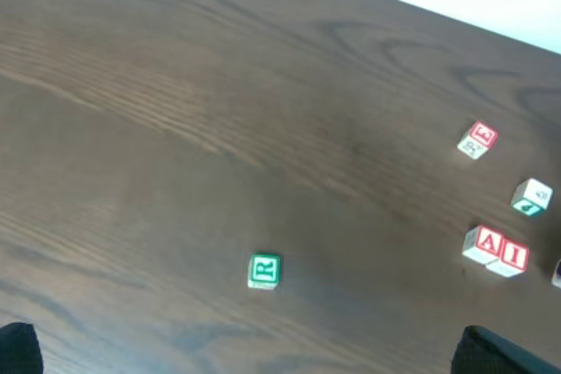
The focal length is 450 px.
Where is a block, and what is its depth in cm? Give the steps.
Pixel: (531, 201)
Edges: (524, 213), (540, 181)
Apparent span = √((540 − 524)² + (213 − 181)²) = 36 px
Actual span ≈ 4.3 cm
Distance from the camera = focal length × actual span / apparent span = 450 × 4.3 / 36 = 53.8 cm
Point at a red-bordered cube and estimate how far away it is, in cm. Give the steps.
Pixel: (511, 263)
Edges: (502, 275), (515, 243)
Apparent span = √((515 − 502)² + (275 − 243)²) = 35 px
Actual span ≈ 3.9 cm
Distance from the camera = focal length × actual span / apparent span = 450 × 3.9 / 35 = 50.1 cm
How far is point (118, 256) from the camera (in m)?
0.497
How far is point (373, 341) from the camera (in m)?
0.482
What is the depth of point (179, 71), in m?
0.600
